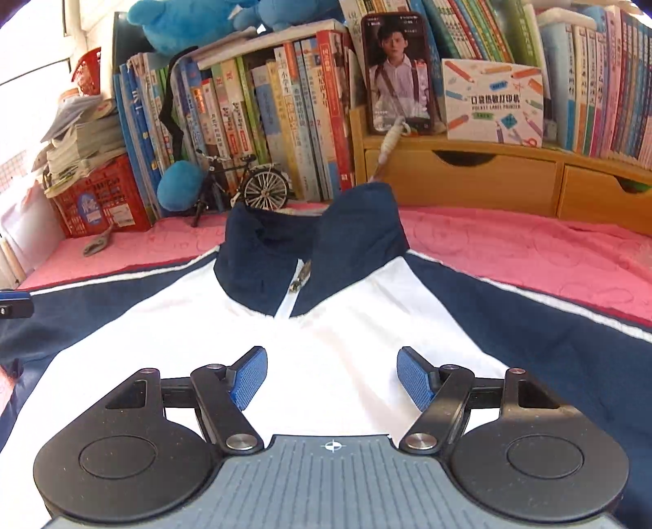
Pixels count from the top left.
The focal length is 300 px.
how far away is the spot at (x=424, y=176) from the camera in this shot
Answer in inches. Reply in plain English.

Approximately 12.6 in.

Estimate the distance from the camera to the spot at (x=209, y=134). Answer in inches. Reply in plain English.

15.1 in, roughly.

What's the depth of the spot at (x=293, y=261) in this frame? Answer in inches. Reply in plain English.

Somewhere near 11.0 in.

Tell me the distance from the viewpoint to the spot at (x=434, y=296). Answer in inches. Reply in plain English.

About 8.1 in from the camera.

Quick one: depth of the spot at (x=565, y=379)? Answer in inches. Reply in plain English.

About 5.3 in from the camera.

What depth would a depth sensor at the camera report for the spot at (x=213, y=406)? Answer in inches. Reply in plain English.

2.7 in, roughly.

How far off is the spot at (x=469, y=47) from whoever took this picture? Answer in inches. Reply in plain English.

It's about 10.5 in away.

